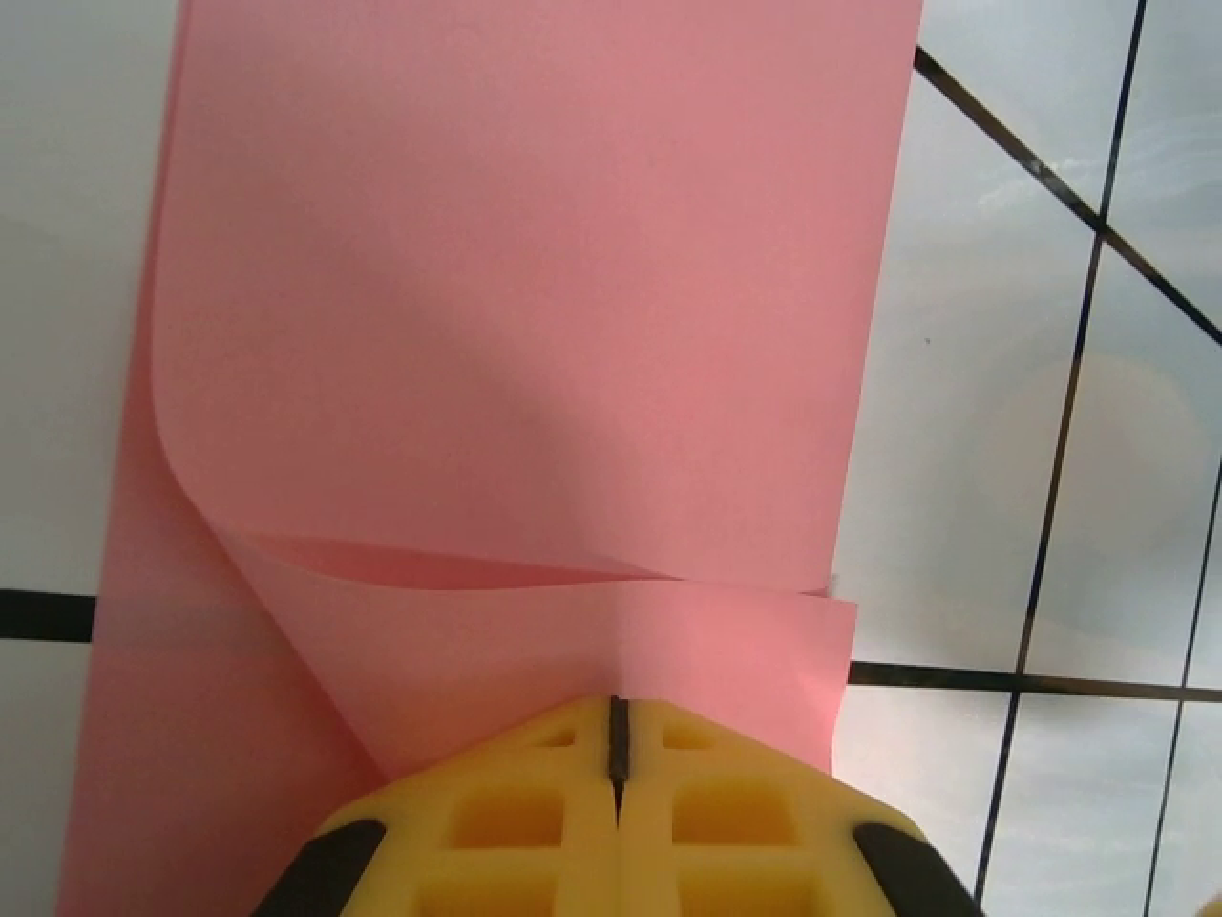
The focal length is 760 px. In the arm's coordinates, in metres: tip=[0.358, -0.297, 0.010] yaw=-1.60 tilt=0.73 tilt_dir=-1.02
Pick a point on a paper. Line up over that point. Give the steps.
Paper: at (535, 344)
Spot straight below the gripper: (604, 729)
Offset right in the picture ≈ -0.009 m
Offset up in the picture ≈ 0.048 m
Picture right, in the arm's axes = (cos(yaw), sin(yaw)) = (cos(-1.60), sin(-1.60)) = (-0.029, -1.000)
Picture up, in the arm's axes = (-sin(yaw), cos(yaw)) = (1.000, -0.029)
Move = offset right × picture right + offset up × picture up = -0.009 × (-0.029, -1.000) + 0.048 × (1.000, -0.029) = (0.048, 0.008) m
Target = tip + move = (0.358, -0.297) + (0.048, 0.008) = (0.406, -0.289) m
Length of the move = √(0.048² + 0.008²) = 0.049 m
Already lined up (within 0.02 m)? 0.049 ≥ 0.02, so no
